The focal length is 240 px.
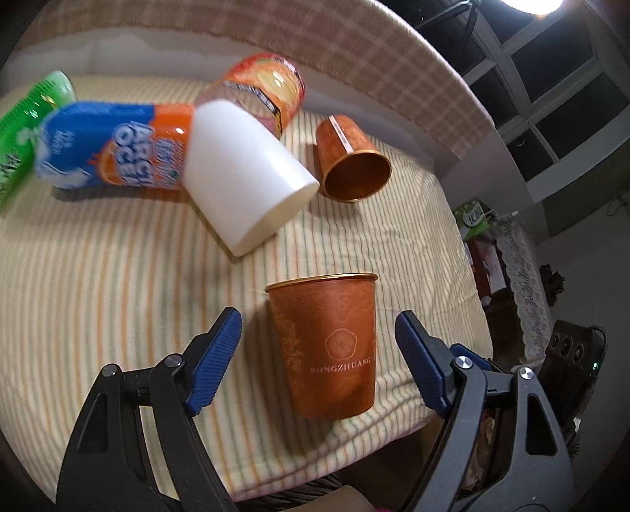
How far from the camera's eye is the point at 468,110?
33.3 centimetres

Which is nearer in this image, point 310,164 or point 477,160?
point 310,164

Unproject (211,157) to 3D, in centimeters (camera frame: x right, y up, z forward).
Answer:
(-6.0, 5.3, 12.4)

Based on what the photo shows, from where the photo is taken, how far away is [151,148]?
11.2 centimetres

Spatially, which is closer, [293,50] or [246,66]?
[246,66]

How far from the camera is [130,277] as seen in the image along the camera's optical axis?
0.123 metres

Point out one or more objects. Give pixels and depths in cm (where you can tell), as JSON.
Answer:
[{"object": "white cup", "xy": [246, 177], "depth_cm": 12.4}, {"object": "orange snack canister", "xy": [268, 89], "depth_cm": 15.1}, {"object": "green packet", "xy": [28, 118]}, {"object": "orange paper cup", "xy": [329, 347], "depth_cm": 11.9}]

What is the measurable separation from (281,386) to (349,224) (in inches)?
6.70

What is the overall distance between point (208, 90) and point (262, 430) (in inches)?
9.68

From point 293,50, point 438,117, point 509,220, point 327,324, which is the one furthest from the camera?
point 509,220

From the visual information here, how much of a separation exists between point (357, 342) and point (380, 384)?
0.338ft

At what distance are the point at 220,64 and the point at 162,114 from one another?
190 millimetres

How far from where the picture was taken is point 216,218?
0.453 ft

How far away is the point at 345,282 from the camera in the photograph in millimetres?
126

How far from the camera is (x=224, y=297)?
155mm

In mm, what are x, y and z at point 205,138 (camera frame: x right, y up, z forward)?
(-65, 67, 123)

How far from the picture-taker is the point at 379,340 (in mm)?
211

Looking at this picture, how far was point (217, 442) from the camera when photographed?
0.355 ft
